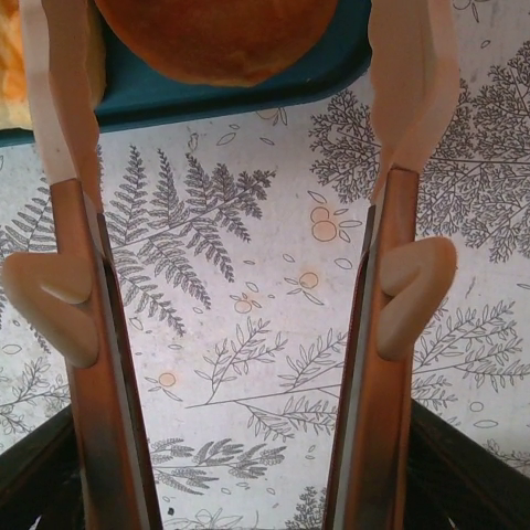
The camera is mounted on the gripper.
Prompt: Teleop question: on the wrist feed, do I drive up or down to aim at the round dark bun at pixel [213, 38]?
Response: Up.

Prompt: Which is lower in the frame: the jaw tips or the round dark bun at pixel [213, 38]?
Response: The jaw tips.

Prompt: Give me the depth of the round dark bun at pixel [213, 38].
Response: About 14 centimetres.

